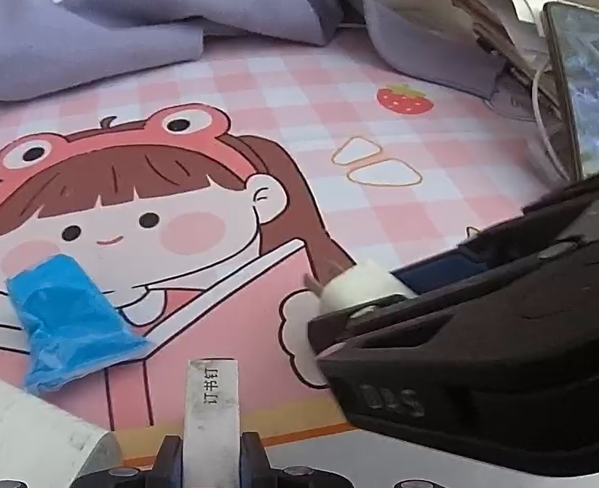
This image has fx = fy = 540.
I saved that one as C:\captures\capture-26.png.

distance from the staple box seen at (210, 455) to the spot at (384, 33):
13.5 in.
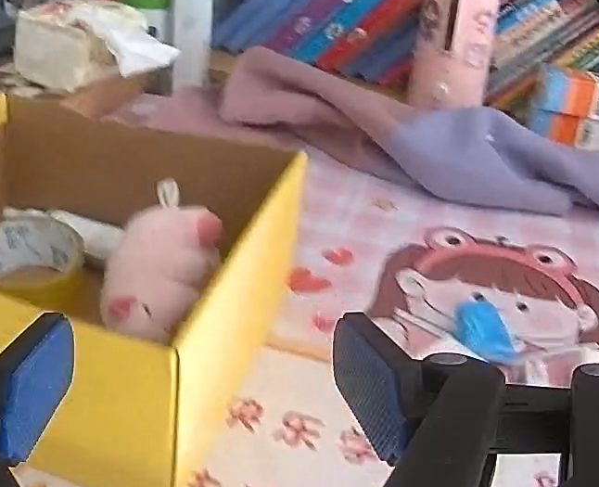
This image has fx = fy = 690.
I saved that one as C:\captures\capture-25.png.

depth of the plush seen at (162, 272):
16.5 in.
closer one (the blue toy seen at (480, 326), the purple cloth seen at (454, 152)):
The blue toy.
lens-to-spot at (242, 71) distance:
28.4 in.
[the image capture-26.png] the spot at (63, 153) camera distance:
11.3 in.
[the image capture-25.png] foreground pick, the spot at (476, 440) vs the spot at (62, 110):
The spot at (476, 440).
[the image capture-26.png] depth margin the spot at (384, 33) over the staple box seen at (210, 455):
10.2 in.
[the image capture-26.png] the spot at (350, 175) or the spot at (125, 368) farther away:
The spot at (350, 175).
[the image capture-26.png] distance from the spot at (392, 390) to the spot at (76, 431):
3.7 in.
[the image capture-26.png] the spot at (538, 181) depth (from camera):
11.6 in.
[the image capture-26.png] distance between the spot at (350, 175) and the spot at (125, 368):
6.0 in.
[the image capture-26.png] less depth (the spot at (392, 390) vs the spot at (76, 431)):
The spot at (392, 390).
